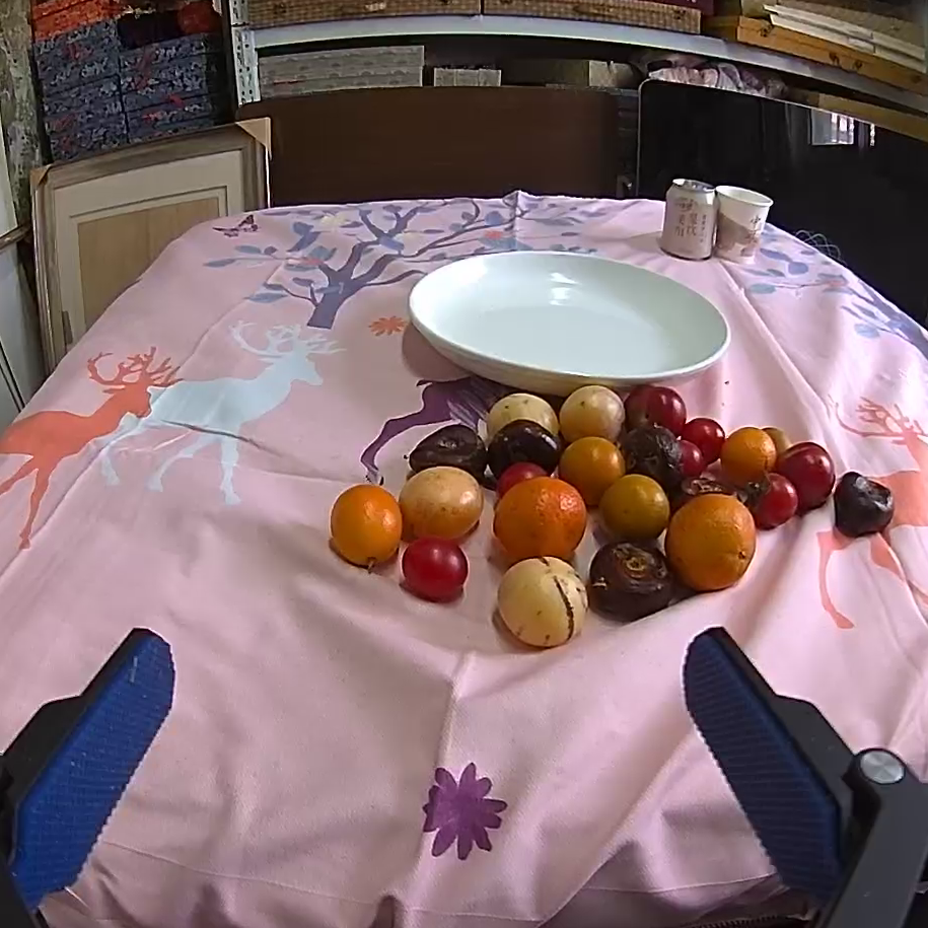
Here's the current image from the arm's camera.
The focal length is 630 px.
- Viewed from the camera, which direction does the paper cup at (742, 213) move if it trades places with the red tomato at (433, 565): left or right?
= left
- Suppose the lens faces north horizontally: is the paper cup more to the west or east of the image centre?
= east
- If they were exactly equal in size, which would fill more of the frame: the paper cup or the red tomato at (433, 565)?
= the red tomato
